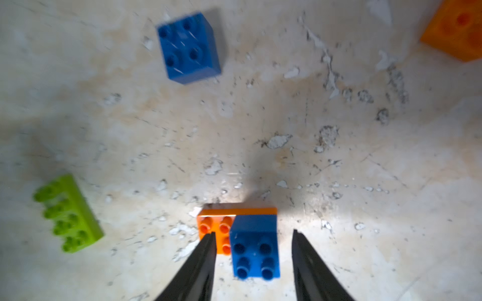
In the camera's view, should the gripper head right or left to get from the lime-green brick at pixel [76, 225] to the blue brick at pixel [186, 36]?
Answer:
right
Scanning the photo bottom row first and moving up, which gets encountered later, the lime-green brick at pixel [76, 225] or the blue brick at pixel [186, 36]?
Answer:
the blue brick
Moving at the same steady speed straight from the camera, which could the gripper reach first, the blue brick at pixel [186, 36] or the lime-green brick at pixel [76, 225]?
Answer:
the blue brick
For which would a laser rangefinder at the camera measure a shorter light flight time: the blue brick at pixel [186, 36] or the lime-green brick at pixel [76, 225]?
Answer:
the blue brick
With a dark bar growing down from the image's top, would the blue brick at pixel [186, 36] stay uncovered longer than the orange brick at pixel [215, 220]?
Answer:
no
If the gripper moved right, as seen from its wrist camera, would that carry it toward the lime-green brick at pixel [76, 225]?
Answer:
no
